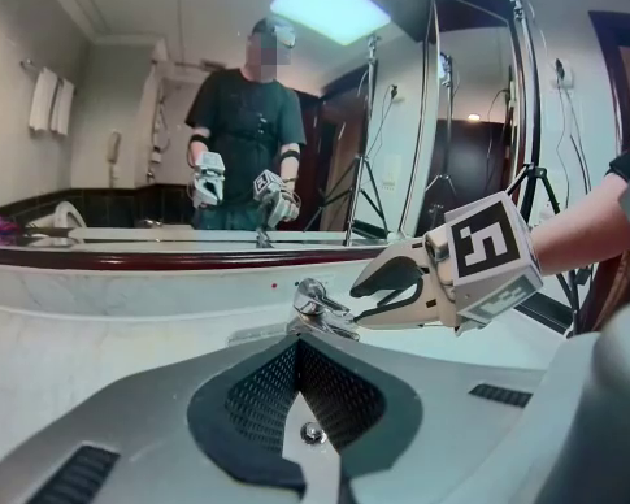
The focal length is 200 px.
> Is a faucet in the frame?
Yes.
